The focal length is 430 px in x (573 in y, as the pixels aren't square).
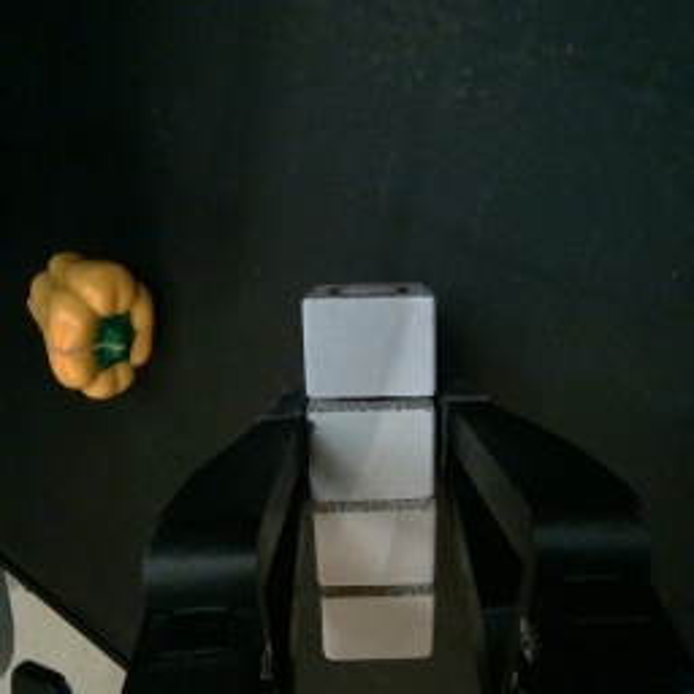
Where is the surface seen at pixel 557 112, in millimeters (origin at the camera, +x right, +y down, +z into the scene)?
(72, -60, 145)

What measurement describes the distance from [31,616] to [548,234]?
40.4cm

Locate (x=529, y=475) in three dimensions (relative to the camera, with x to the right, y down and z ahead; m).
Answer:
(0.035, 0.019, 0.081)

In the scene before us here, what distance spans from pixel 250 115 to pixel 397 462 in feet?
0.441

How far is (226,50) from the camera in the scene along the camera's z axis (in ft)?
0.612

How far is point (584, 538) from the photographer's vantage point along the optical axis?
0.232 feet

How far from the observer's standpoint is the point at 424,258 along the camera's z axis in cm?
16.9

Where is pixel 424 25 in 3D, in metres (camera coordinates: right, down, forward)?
(0.028, -0.089, 0.156)

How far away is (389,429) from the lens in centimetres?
11.7

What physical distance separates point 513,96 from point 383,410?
3.89 inches

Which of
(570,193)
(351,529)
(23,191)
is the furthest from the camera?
(23,191)

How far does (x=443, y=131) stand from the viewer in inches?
6.28

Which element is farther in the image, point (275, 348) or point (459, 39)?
point (275, 348)

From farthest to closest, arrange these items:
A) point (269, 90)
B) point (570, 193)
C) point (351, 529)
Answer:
point (269, 90) → point (570, 193) → point (351, 529)

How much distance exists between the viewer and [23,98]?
0.235 m

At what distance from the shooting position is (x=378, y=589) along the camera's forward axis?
125 millimetres

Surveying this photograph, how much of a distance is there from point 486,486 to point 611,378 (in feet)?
0.294

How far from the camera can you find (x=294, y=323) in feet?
0.641

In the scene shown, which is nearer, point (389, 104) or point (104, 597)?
point (389, 104)

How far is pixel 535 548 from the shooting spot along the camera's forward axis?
7.1 centimetres

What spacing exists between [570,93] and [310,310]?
10.7cm

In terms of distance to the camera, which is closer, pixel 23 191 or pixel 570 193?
pixel 570 193

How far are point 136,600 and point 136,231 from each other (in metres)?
0.177
